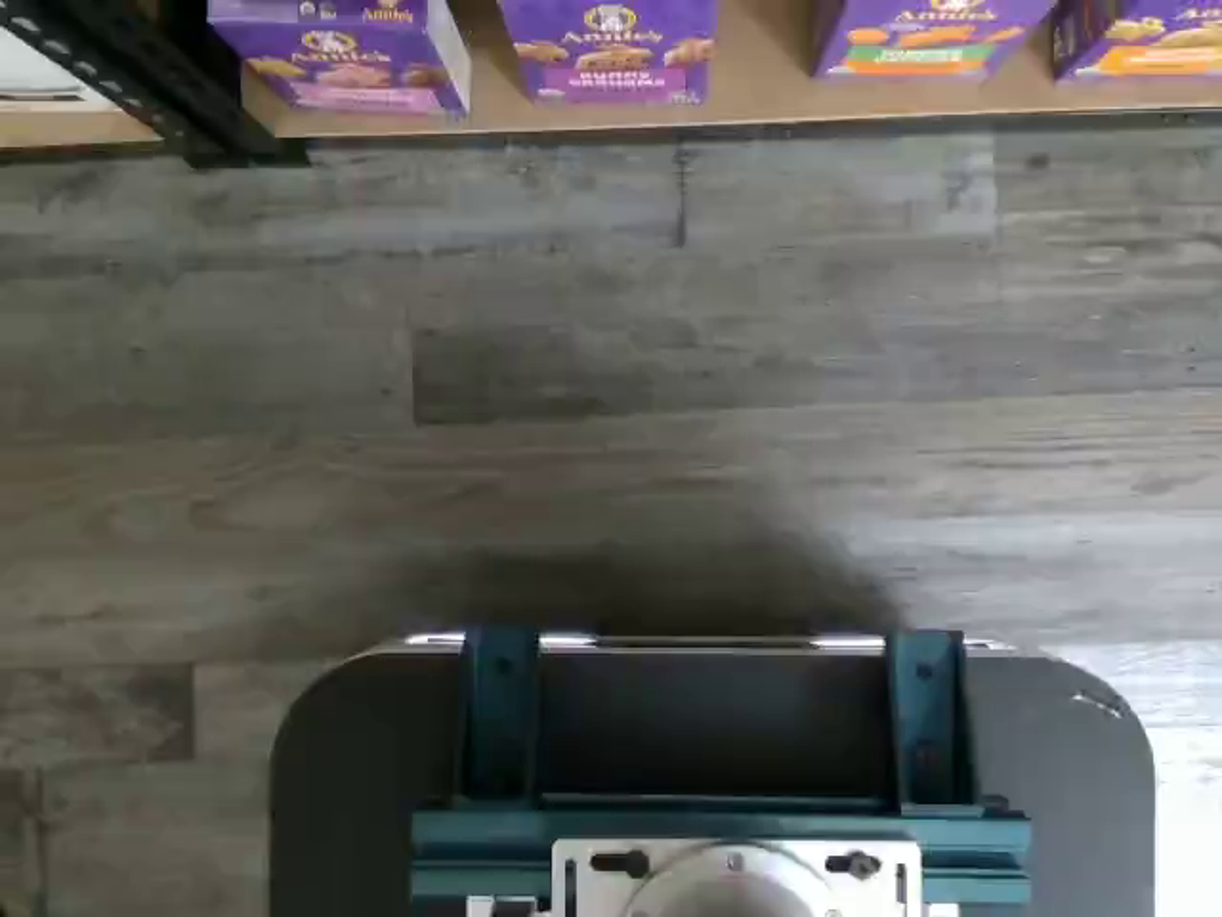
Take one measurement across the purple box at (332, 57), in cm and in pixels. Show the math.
Real size ≈ 15.9 cm
Opposite edges: (241, 57), (466, 57)
Size in the image = 466 - 241 = 225 px
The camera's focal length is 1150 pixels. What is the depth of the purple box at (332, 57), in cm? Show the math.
Distance = focal length * real size / size in the image = 1150 * 15.9 / 225 = 81.3 cm
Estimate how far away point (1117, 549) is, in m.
0.98
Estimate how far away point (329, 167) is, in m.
1.00
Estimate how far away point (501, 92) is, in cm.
92.2
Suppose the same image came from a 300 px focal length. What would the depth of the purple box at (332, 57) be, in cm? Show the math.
Distance = focal length * real size / size in the image = 300 * 15.9 / 225 = 21.2 cm
